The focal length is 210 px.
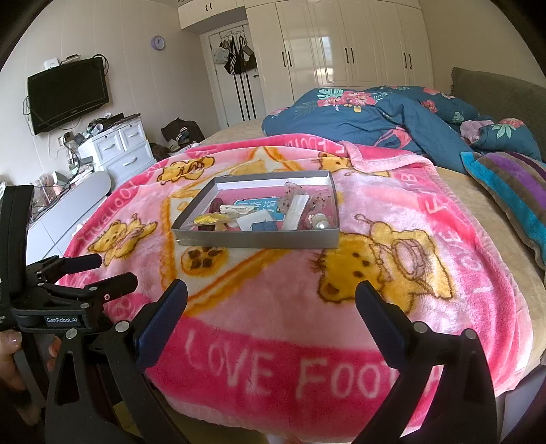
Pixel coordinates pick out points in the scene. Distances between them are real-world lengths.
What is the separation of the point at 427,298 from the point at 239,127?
5.132 ft

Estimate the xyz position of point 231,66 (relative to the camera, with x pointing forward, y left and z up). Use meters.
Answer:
(2.600, 0.643, 2.518)

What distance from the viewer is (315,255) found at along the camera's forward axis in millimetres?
318

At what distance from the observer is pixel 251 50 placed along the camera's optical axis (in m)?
2.412

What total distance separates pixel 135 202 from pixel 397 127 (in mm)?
921

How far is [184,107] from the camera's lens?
7.782 ft

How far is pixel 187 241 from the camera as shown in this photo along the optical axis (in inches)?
14.69

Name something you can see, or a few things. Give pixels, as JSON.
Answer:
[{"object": "bed", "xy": [476, 196]}]

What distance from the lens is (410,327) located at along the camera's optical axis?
0.065m

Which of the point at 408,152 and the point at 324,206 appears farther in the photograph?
the point at 408,152

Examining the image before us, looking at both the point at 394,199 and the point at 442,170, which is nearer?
the point at 394,199

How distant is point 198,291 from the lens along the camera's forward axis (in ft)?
0.935

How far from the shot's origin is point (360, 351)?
182 millimetres

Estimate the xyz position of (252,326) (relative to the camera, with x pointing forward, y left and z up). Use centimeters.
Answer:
(23.0, 2.3, -12.2)

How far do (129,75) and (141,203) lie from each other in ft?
6.435

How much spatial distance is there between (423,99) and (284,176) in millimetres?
966

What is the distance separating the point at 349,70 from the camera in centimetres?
195.2

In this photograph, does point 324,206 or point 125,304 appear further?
point 324,206
